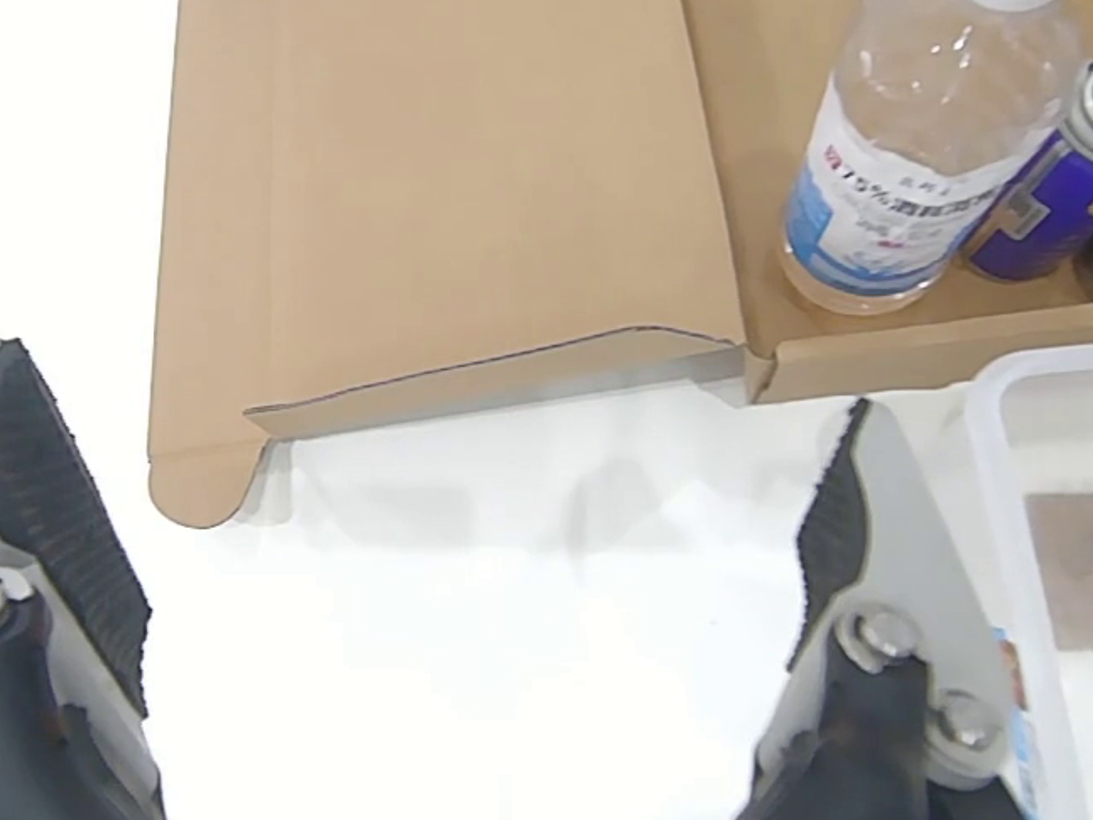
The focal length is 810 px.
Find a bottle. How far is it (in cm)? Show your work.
Location: (957, 68)
Endpoints: (847, 38), (1042, 135)
Size in pixels = sqrt((1042 - 847)**2 + (135 - 38)**2) = 218 px
Actual size ~ 6.3 cm
Distance = focal length * actual size / size in pixels = 810 * 6.3 / 218 = 23.4 cm
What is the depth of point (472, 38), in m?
0.373
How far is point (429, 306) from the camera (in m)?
0.347
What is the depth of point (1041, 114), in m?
0.222
